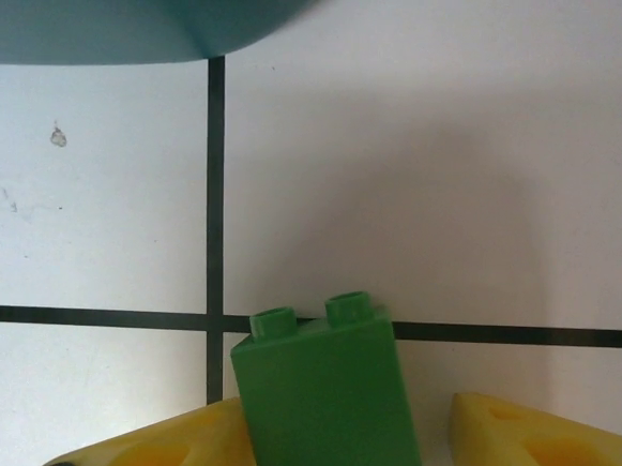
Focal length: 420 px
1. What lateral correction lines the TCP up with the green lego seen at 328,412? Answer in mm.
5 millimeters left
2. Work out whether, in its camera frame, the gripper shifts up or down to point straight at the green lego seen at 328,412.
up
